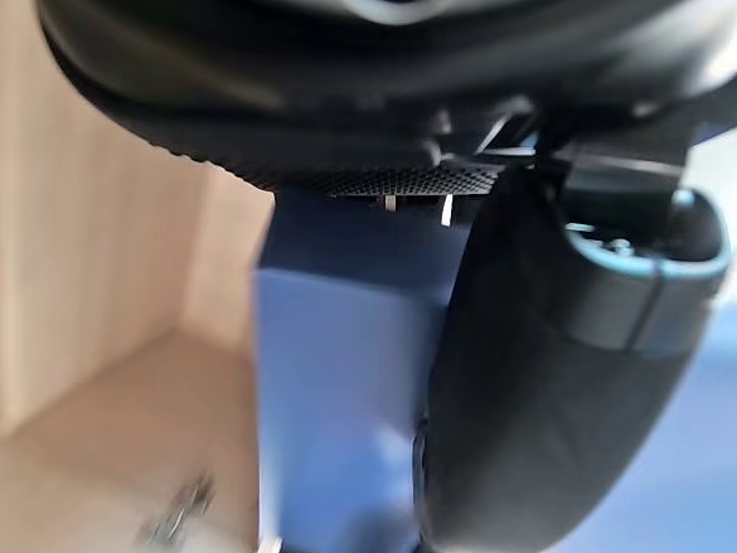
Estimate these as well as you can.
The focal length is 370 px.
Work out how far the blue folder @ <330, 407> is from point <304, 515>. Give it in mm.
51 millimetres
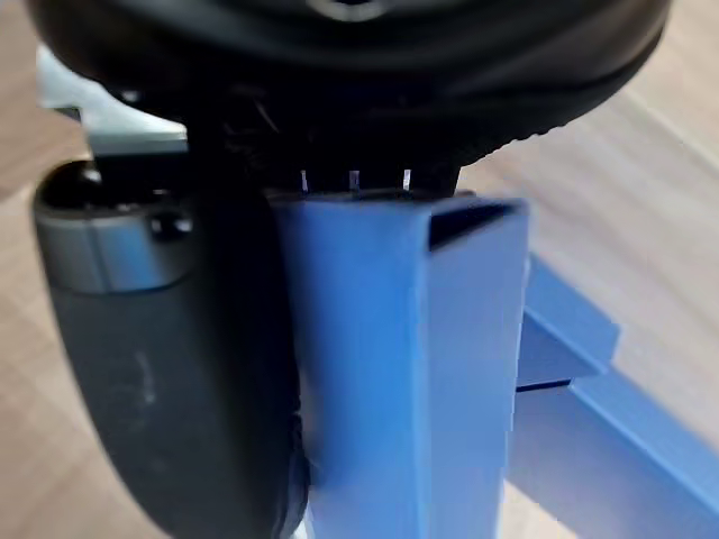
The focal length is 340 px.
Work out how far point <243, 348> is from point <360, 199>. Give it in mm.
34 millimetres
